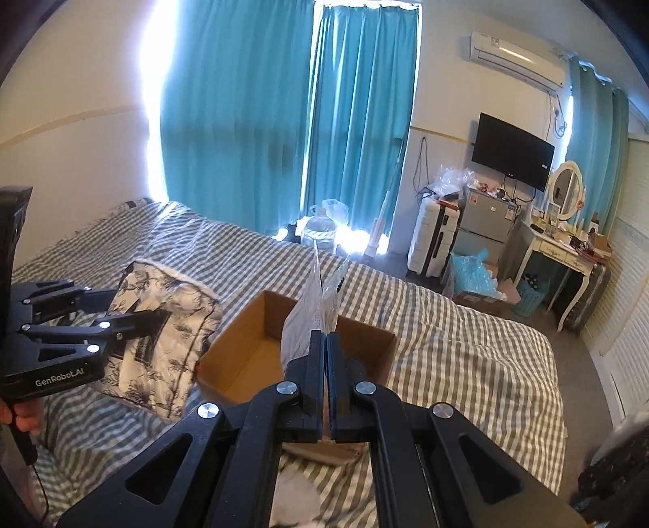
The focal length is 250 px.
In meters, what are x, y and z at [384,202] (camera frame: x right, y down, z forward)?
(0.534, -0.616, 2.100)

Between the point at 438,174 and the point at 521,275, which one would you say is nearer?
the point at 521,275

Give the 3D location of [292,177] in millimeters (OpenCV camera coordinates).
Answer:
(-275, -848, 2109)

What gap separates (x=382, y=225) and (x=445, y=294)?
2.927 ft

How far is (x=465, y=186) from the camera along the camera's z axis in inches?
58.85

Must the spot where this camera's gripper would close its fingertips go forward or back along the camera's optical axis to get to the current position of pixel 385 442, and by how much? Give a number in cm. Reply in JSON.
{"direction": "back", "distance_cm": 7.8}

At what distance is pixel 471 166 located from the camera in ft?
5.273

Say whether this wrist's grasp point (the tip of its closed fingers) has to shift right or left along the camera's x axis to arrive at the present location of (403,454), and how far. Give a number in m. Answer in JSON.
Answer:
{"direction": "right", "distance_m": 0.018}

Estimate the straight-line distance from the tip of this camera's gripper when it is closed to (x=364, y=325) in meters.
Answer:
0.232

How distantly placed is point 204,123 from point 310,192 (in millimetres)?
1371

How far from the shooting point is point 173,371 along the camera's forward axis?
0.145m

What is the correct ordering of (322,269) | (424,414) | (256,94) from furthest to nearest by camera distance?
(256,94), (322,269), (424,414)

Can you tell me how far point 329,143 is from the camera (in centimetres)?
206.2

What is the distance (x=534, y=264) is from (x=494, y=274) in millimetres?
457

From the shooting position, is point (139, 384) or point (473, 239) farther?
point (473, 239)

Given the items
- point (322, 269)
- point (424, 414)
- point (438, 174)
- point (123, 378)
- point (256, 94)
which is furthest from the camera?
point (438, 174)

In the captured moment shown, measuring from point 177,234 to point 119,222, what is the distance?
0.343 metres

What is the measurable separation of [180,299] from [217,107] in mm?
1413

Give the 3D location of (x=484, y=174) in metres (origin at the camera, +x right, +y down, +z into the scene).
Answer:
(1.284, -0.780, 1.579)

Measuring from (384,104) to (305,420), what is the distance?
2.279 metres

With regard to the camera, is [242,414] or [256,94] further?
[256,94]

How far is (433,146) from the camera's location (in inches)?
66.61

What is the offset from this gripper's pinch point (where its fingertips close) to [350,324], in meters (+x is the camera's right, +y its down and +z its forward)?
(0.038, 0.038, 0.227)

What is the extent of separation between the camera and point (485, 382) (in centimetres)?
34.1

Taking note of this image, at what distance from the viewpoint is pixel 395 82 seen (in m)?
1.597

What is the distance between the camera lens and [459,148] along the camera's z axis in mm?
1595

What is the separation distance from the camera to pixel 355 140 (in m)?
1.979
